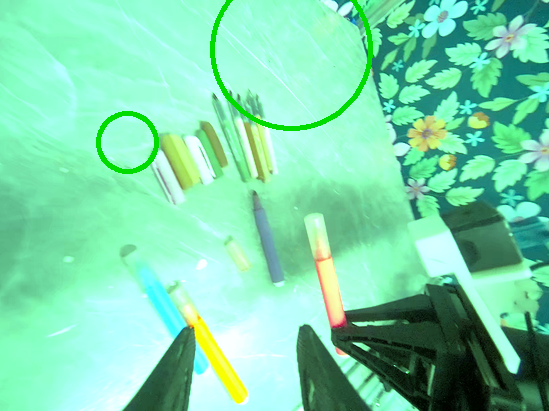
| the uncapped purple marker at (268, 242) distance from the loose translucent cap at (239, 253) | 4.8 cm |
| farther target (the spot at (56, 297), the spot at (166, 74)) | the spot at (166, 74) |
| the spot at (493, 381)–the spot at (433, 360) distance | 2.7 cm |
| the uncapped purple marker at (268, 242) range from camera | 30.6 cm |
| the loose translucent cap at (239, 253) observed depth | 27.1 cm |
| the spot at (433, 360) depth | 16.9 cm |
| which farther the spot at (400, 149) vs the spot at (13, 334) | the spot at (400, 149) |
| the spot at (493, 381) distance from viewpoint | 15.2 cm |
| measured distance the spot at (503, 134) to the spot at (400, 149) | 20.8 cm |
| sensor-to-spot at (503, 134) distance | 59.8 cm |
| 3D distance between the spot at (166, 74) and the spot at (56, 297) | 25.0 cm |
